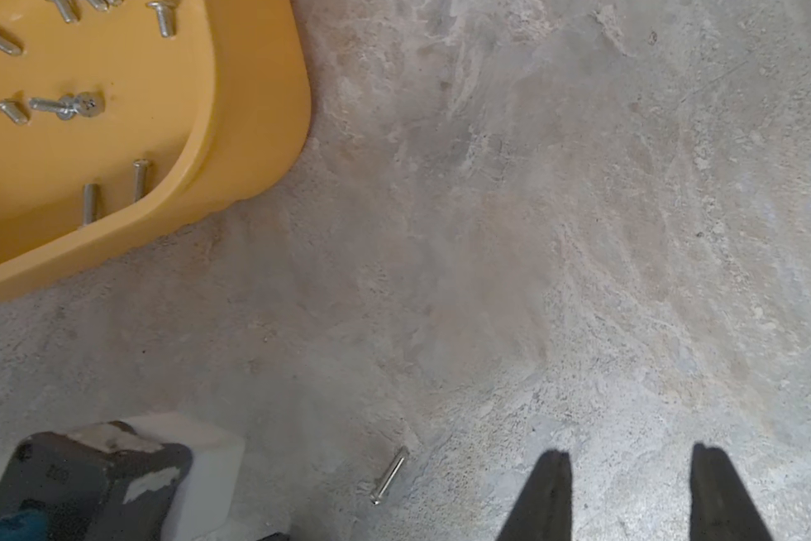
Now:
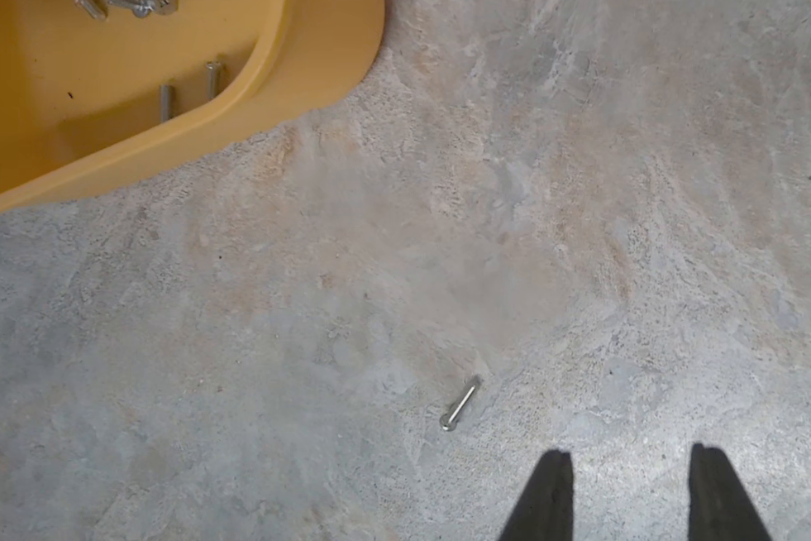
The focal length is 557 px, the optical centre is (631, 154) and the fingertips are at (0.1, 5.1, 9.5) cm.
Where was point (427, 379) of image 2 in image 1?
[357, 455]
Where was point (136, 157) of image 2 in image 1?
[59, 259]
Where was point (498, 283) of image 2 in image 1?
[424, 353]
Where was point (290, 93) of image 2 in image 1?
[219, 186]
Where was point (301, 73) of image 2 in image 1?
[230, 166]
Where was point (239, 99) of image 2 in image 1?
[169, 195]
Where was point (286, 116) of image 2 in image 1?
[214, 207]
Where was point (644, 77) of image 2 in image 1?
[551, 154]
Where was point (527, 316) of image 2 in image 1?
[452, 383]
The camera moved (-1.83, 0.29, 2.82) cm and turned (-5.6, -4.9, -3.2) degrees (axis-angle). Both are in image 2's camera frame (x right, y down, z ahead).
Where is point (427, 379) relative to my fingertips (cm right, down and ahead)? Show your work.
Match in image 1: (357, 455)
Lens distortion: small
Corrected for the turn = (357, 455) rotated by (5.6, 4.9, 3.2) degrees = (411, 366)
Parallax in x = 411 - 427 = -16 px
Pixels from centre = 411 - 631 = -220 px
Depth = (focal length * move right - pixels from centre * move ahead) / parallax = (557 * (-1.83) - (-220) * 2.82) / (-16) = (-1019.31 - (-620.4)) / (-16) = -398.91 / (-16) = 24.9 cm
Right of the camera ≈ -9.1 cm
Down from the camera ≈ 9.4 cm
Offset = (right, down, depth) - fingertips = (-9.1, 9.4, 24.9) - (0.1, 5.1, 9.5) = (-9.2, 4.3, 15.4) cm
Would closing now pinch that exact spot? no
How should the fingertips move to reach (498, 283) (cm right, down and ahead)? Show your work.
Match in image 1: (424, 353)
Lens distortion: small
Corrected for the turn = (424, 353) rotated by (5.6, 4.9, 3.2) degrees = (473, 279)
Parallax in x = 473 - 498 = -25 px
Pixels from centre = 473 - 631 = -158 px
Depth = (focal length * move right - pixels from centre * move ahead) / parallax = (557 * (-1.83) - (-158) * 2.82) / (-25) = (-1019.31 - (-445.56)) / (-25) = -573.75 / (-25) = 22.9 cm
Right of the camera ≈ -5.5 cm
Down from the camera ≈ 4.9 cm
Offset = (right, down, depth) - fingertips = (-5.5, 4.9, 22.9) - (0.1, 5.1, 9.5) = (-5.6, -0.2, 13.4) cm
Would closing now pinch that exact spot? no
